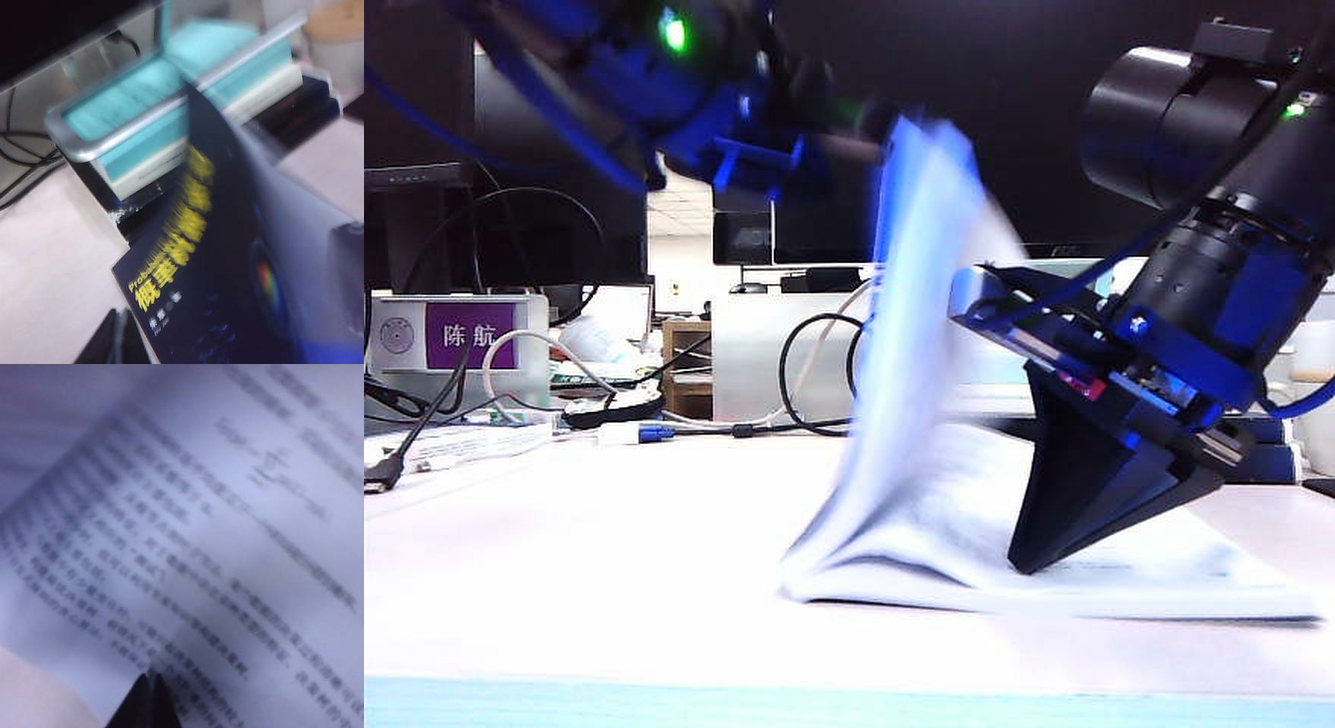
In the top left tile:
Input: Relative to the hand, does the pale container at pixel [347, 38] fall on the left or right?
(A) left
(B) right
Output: B
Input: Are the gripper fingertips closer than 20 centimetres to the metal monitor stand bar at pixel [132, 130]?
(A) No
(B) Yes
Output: A
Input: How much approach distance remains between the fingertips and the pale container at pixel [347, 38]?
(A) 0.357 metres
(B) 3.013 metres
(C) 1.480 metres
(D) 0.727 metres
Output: A
